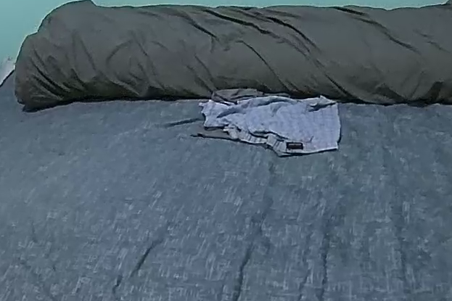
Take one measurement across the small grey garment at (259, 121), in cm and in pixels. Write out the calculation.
True span ≈ 29.4 cm
Opposite edges: (203, 115), (339, 130)
Span in the image = √((339 − 203)² + (130 − 115)²) = 137 px
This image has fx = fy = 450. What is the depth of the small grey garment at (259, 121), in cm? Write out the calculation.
Depth = focal length × true span / span in the image = 450 × 29.4 / 137 = 96.6 cm
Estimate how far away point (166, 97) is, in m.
1.080
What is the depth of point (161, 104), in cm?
105.8
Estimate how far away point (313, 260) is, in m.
0.599
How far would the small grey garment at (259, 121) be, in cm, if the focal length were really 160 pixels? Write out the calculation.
Depth = focal length × true span / span in the image = 160 × 29.4 / 137 = 34.3 cm
